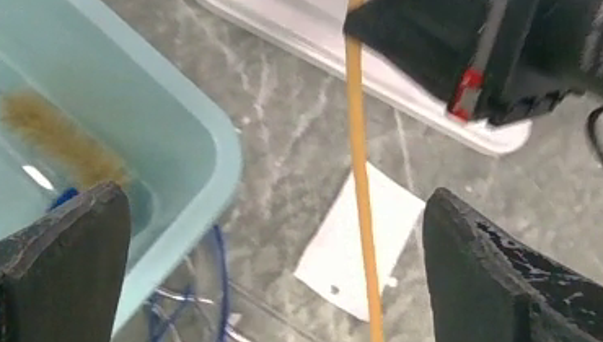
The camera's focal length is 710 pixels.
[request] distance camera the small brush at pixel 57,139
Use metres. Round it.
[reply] 0.37 metres from the camera.
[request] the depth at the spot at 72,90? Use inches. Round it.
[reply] Roughly 14 inches from the viewpoint.
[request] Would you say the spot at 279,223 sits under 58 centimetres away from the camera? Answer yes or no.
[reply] Yes.
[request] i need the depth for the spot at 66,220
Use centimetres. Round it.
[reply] Approximately 12 centimetres.
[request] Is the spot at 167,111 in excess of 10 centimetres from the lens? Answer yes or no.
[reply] Yes.
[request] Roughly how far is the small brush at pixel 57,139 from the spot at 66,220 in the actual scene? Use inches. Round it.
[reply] 11 inches or so.
